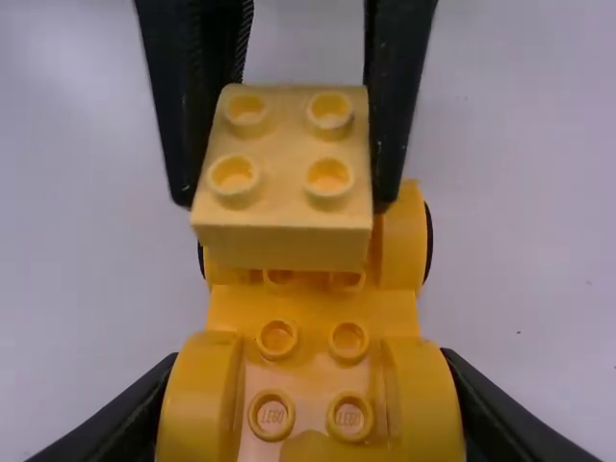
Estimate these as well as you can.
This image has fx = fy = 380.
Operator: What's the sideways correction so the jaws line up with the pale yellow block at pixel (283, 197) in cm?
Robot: left 0.5cm
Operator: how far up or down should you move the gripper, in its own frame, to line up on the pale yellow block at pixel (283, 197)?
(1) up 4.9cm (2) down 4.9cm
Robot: 1
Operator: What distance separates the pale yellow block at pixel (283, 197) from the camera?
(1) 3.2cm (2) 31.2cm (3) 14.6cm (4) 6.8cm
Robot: 4
